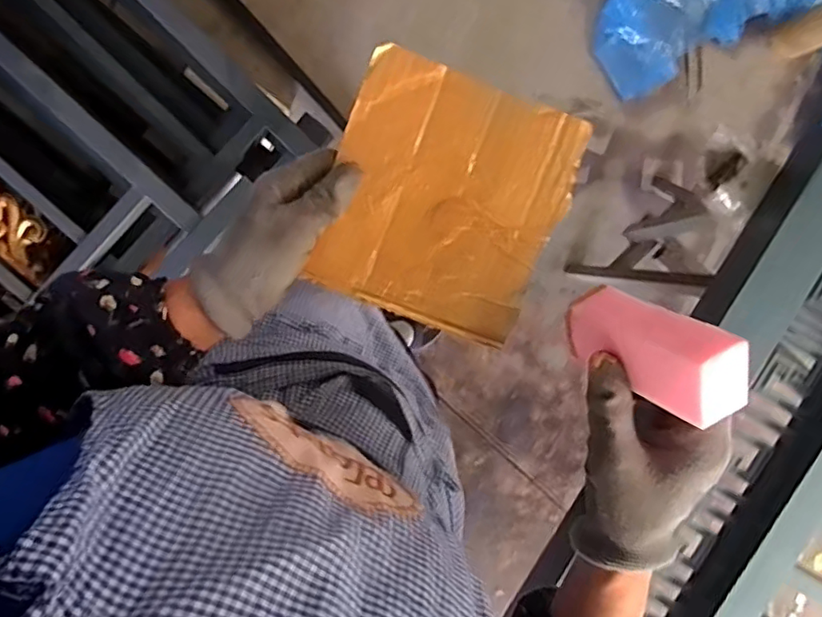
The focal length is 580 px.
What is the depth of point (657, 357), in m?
0.299
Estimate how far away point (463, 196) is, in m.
0.385
